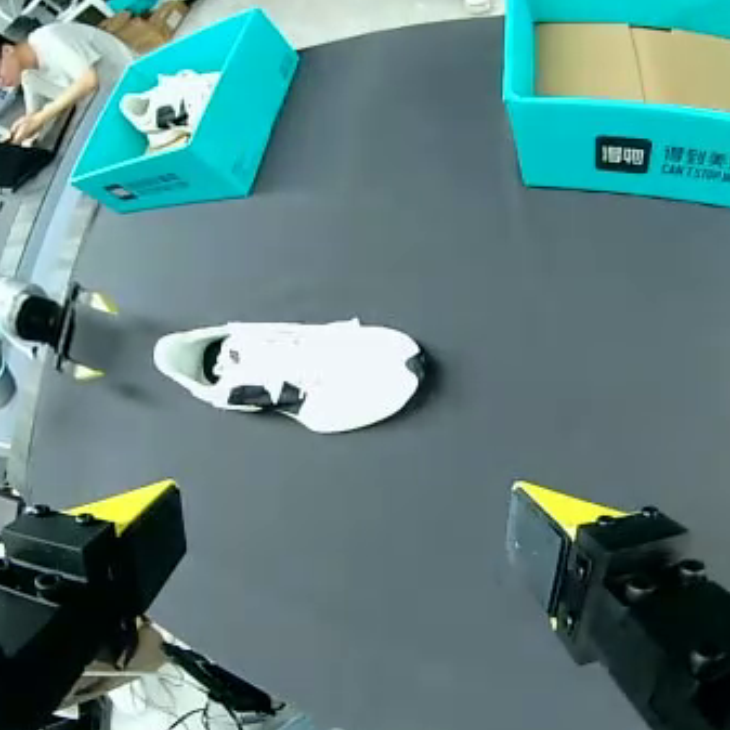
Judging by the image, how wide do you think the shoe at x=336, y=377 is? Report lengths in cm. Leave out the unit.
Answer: 10.1
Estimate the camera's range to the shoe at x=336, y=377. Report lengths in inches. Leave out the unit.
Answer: 17.8
